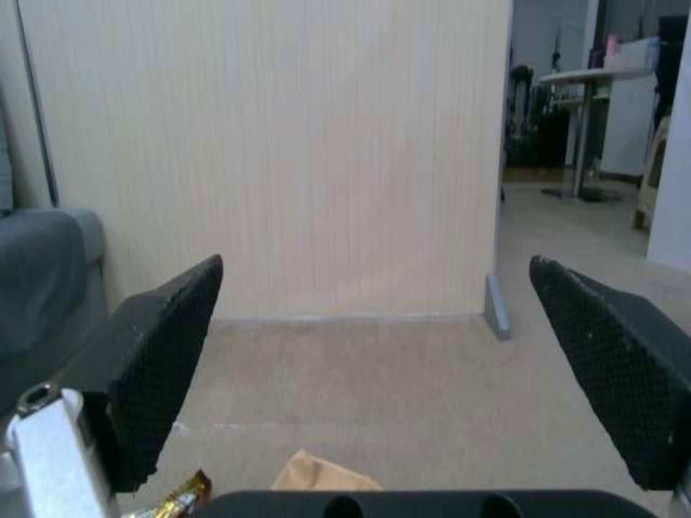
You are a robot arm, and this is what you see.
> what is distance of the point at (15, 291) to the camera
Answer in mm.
Around 763 mm
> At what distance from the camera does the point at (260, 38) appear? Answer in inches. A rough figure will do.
Around 37 in
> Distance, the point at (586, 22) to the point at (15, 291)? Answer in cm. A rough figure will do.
Around 642 cm
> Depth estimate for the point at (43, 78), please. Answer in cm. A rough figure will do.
Around 98 cm
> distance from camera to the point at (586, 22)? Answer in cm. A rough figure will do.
Around 493 cm
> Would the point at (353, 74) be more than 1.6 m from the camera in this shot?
No
